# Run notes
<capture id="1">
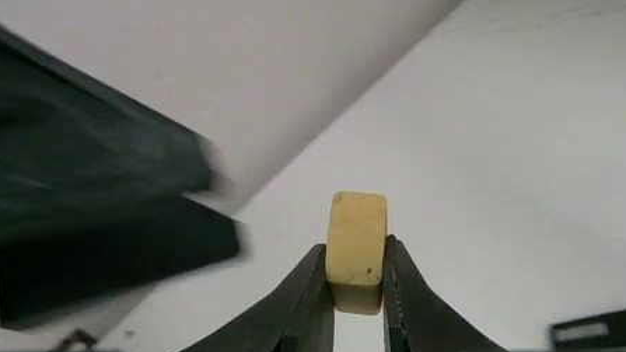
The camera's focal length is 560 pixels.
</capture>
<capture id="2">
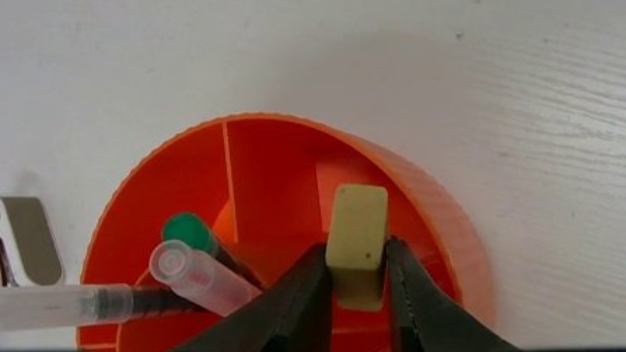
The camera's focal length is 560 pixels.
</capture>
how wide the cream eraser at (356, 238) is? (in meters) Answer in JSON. {"result_m": 0.014}
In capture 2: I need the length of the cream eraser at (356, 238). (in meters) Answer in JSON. {"result_m": 0.032}
